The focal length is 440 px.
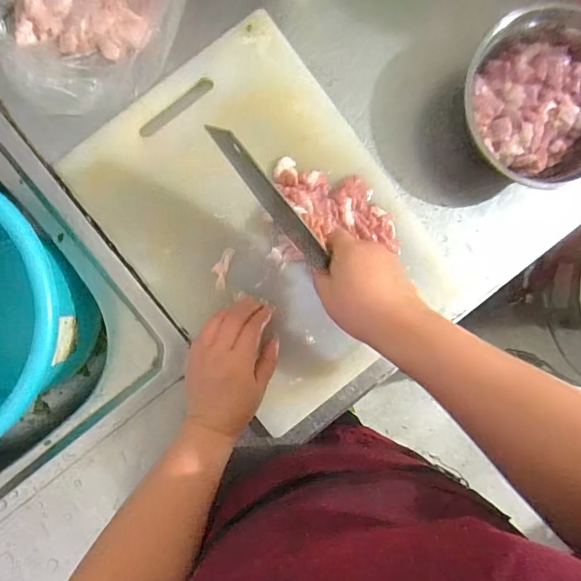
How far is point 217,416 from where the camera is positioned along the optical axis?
1.307 feet

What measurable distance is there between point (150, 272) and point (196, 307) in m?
0.063

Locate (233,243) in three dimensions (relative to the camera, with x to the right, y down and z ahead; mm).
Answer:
(-63, -50, 474)

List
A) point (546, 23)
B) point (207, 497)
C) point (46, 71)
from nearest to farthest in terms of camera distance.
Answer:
point (207, 497)
point (46, 71)
point (546, 23)

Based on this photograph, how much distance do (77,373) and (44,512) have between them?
210mm

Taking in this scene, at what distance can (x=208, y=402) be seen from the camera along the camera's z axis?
1.305ft

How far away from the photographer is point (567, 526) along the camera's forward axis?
0.948 ft

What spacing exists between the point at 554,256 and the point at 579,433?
59.9 centimetres

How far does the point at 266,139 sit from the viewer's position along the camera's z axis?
19.24 inches

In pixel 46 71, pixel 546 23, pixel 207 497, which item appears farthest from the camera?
pixel 546 23

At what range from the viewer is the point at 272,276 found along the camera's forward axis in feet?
1.584

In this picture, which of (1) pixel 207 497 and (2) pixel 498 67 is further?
(2) pixel 498 67

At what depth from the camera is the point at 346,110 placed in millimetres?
519

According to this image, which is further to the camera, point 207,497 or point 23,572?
point 23,572

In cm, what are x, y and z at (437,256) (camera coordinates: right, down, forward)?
(17.0, -3.7, 53.2)

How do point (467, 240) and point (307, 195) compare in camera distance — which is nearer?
point (307, 195)

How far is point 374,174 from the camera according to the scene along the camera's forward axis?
1.669 feet

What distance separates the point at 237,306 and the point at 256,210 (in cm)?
10.5

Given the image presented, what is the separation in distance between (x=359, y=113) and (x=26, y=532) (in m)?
0.602

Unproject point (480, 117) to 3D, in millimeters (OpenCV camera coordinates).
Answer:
(205, -186, 516)

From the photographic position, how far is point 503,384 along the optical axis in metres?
0.320

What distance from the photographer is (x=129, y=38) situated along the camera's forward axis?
459 mm

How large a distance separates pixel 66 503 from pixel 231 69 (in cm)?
51.0
